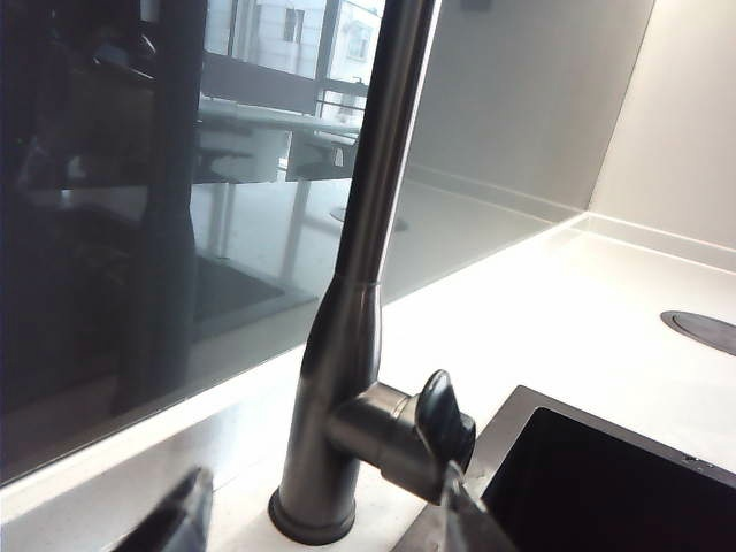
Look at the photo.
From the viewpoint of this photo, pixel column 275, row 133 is 28 cm away.
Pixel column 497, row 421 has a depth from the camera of 42 cm.
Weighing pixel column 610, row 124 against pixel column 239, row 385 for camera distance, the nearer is pixel column 239, row 385.
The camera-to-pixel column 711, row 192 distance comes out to 123 cm.
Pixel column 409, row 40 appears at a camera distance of 22 cm.
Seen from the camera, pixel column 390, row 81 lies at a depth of 22 cm.
